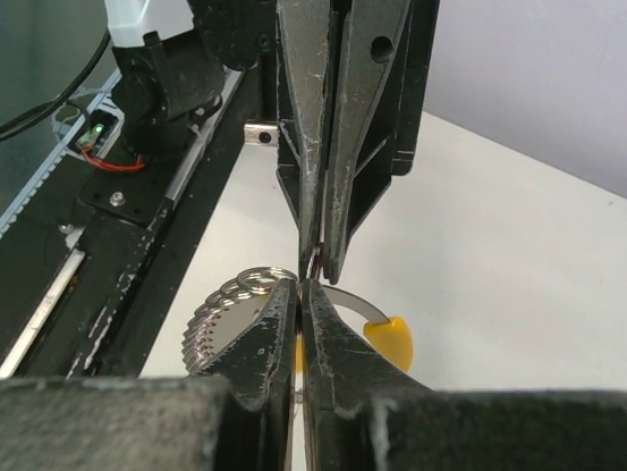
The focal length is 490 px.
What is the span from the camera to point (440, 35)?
67.6cm

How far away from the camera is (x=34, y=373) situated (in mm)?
374

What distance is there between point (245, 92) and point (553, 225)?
0.442 metres

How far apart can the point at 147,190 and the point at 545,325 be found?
1.514 feet

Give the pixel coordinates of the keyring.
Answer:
(348, 299)

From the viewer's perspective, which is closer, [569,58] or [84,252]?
[84,252]

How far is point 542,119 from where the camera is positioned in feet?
2.433

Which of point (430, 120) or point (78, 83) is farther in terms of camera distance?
point (430, 120)

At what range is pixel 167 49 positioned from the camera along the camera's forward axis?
1.275 feet

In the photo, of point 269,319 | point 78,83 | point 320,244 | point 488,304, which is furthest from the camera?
point 488,304

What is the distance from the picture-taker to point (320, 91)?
0.166m

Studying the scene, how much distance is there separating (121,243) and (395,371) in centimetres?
41.4

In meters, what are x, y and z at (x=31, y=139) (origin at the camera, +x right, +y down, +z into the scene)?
(-0.280, -0.096, 0.476)

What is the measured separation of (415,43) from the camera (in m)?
0.196

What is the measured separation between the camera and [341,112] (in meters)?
0.164

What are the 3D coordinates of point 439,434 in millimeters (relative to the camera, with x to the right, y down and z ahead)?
(8, 13, 32)

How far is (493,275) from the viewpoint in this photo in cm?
57.5

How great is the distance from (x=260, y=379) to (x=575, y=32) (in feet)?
2.347
